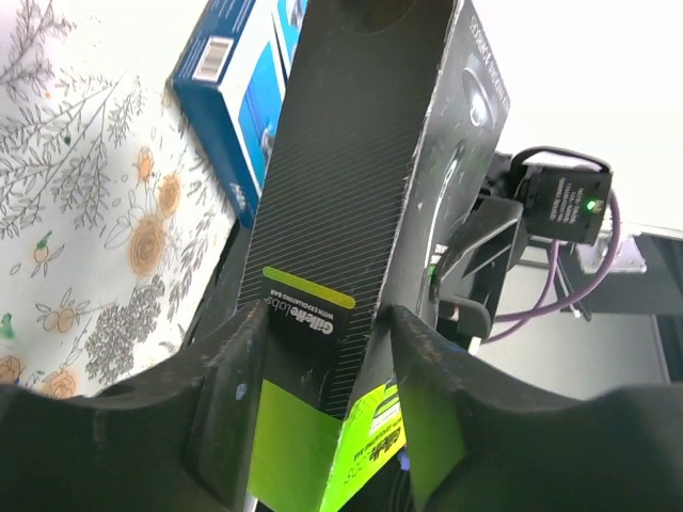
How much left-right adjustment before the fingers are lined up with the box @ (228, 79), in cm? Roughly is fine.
left by 7 cm

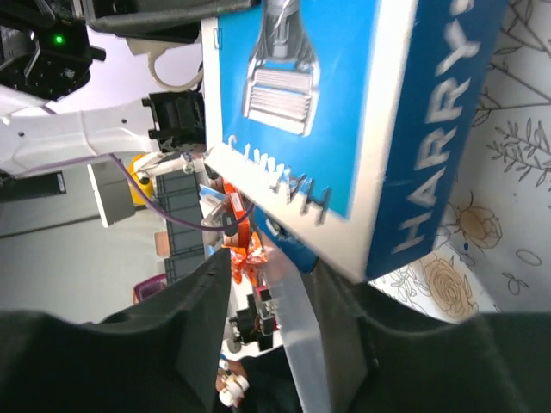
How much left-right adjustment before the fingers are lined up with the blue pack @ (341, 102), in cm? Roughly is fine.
right by 2 cm

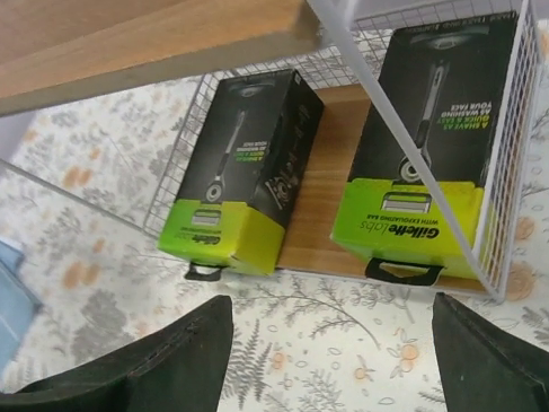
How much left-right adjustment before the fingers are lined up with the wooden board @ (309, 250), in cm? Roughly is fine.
left by 2 cm

